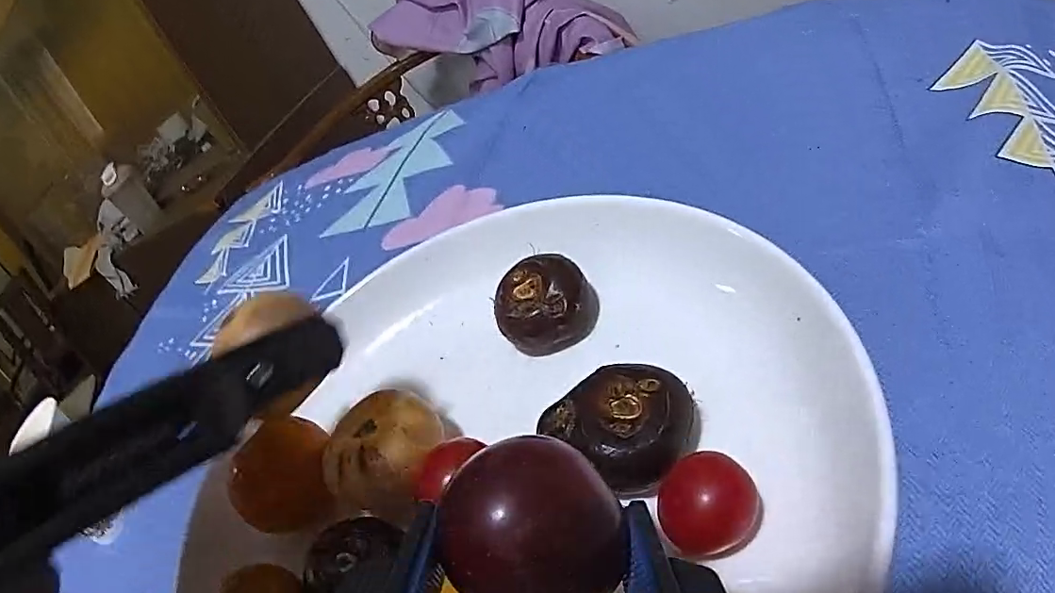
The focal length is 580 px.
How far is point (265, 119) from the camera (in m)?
1.047
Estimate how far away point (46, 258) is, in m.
1.430
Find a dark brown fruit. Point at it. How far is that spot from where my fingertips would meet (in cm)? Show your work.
Where the fingertips would meet: pixel (539, 530), depth ≈ 12.9 cm
Dark brown fruit: pixel (528, 520), depth ≈ 10.0 cm
Forward = object depth - fingertip depth = 10.0 - 12.9 = -2.9 cm
Right of the fingertips ≈ -0.2 cm
Down from the fingertips ≈ -1.0 cm
Distance = √(forward² + right² + down²) = √((-2.9)² + (-0.2)² + (-1.0)²) = 3.1 cm
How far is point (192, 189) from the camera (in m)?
1.043
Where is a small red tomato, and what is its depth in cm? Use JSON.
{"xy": [706, 500], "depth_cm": 14.0}
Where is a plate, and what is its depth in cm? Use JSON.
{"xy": [700, 300], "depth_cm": 20.0}
